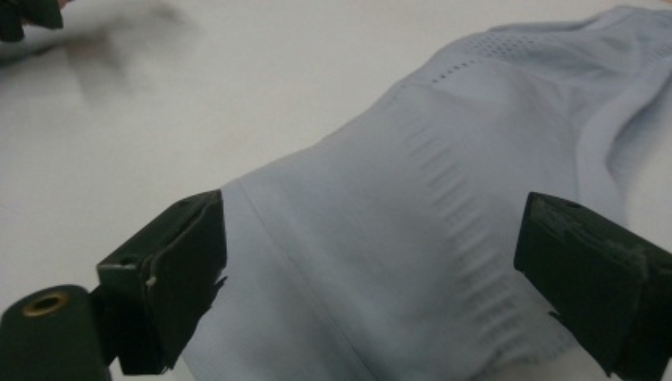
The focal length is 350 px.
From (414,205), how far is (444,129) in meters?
0.042

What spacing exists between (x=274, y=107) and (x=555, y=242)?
8.58 inches

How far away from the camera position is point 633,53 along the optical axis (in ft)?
0.720

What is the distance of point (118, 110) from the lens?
28.2cm

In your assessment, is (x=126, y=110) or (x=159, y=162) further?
(x=126, y=110)

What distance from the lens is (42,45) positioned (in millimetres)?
367

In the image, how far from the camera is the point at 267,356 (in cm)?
13.8

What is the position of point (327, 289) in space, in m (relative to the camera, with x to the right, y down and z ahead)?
(-0.003, 0.041, 0.142)

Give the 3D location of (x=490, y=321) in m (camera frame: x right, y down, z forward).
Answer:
(0.052, 0.044, 0.116)

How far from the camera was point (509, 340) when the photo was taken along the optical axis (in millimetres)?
113

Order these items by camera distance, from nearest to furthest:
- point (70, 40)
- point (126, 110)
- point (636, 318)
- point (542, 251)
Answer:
point (636, 318)
point (542, 251)
point (126, 110)
point (70, 40)

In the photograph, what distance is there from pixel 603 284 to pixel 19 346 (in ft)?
0.329

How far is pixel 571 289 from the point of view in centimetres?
7.5

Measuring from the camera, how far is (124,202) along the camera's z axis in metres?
0.221

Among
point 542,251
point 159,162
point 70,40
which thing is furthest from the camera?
point 70,40

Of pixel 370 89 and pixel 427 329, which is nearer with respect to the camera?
pixel 427 329

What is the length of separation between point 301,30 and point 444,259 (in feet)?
0.881

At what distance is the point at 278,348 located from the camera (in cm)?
13.9

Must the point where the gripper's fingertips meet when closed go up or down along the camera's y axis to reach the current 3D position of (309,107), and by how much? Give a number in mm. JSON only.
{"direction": "up", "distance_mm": 68}

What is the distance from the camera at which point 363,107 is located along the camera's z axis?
0.248m

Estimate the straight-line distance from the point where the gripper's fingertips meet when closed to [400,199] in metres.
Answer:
0.032

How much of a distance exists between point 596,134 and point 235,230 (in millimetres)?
197

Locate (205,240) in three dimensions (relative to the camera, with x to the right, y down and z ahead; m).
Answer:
(-0.031, 0.012, 0.082)

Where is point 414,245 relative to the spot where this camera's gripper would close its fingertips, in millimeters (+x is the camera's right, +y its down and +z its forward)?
(22, 15, 22)

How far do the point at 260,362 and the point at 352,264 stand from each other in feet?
0.179

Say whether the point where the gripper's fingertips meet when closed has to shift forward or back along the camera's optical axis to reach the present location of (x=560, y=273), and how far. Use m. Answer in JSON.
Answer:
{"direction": "back", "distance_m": 0.034}

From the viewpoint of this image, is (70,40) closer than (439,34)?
No
